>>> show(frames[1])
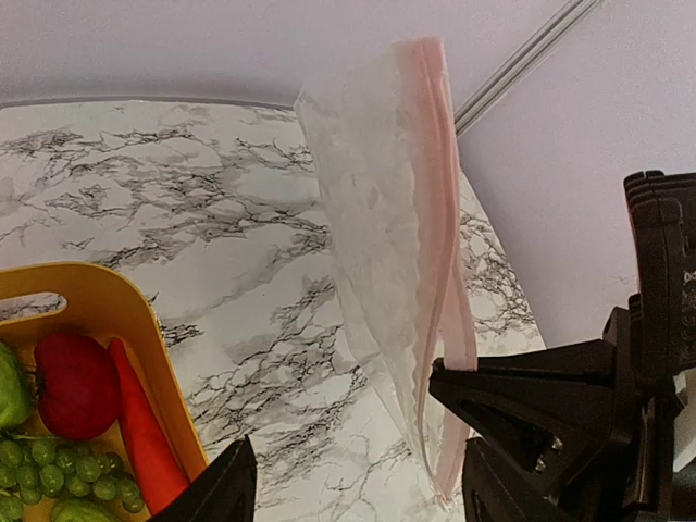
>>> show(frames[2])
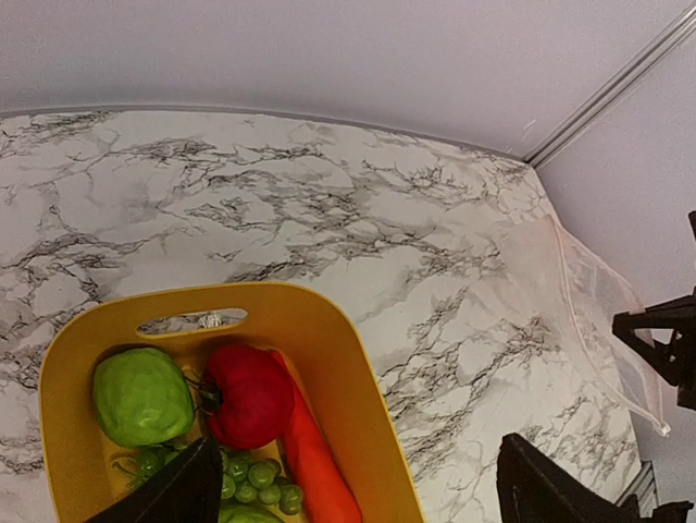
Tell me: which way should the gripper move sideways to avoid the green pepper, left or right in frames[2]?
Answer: Right
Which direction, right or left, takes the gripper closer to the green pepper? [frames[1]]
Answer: Left
